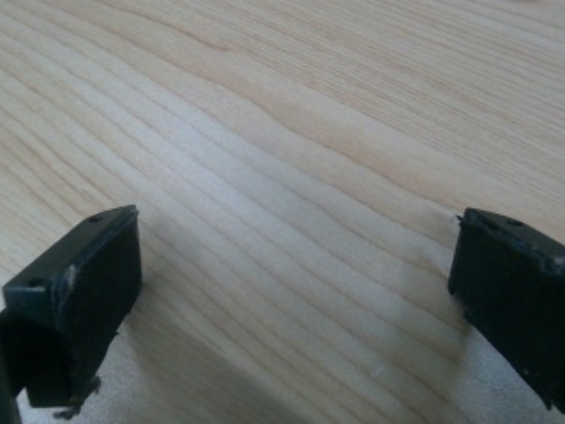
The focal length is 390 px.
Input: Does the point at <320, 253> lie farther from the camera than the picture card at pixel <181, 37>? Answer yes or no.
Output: Not in the image.
